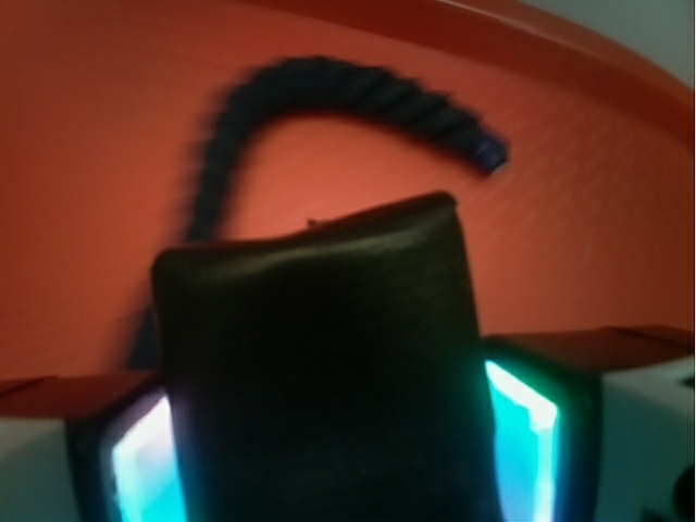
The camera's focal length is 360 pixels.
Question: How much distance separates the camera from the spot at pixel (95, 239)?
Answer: 134 millimeters.

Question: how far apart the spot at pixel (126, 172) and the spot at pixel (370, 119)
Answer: 98 millimeters.

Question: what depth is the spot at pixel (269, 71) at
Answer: 139 millimeters.

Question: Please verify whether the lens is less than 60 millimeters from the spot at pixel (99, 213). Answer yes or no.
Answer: No.

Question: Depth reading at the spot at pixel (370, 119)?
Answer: 142 millimeters.

